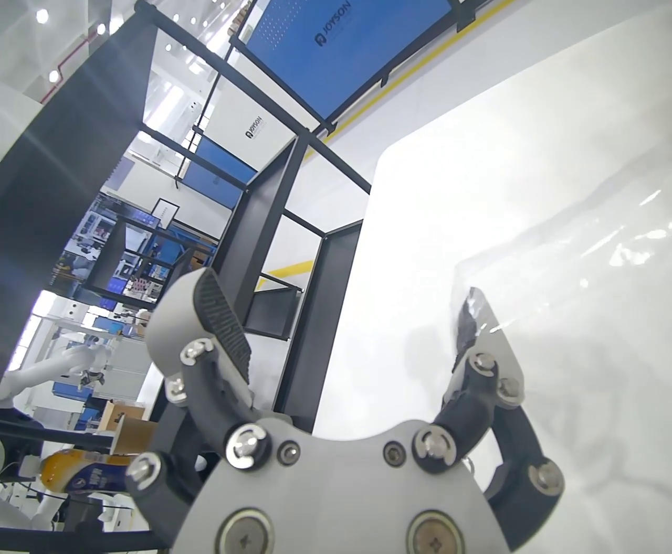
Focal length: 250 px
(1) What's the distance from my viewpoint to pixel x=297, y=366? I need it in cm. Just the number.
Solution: 84.8
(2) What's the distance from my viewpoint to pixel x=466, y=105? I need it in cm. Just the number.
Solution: 35.8
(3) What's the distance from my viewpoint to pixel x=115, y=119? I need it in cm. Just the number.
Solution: 46.9
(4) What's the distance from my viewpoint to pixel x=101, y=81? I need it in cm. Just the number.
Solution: 36.3
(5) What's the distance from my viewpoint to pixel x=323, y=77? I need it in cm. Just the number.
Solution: 217.4
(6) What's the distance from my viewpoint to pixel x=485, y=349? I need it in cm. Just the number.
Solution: 8.9
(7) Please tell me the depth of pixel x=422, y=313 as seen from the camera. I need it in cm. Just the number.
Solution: 28.5
